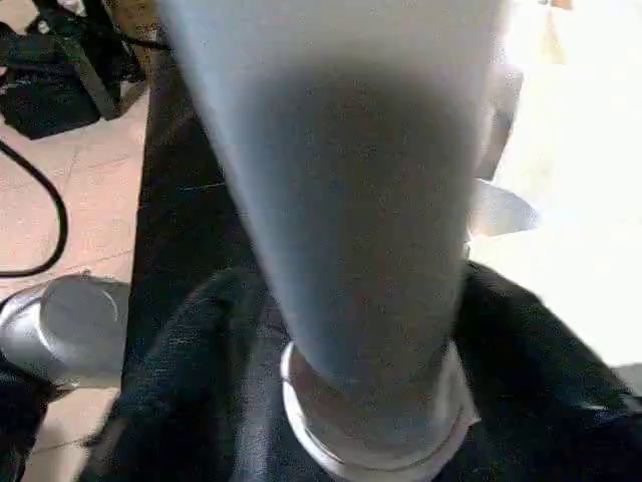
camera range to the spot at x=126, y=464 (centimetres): 5.6
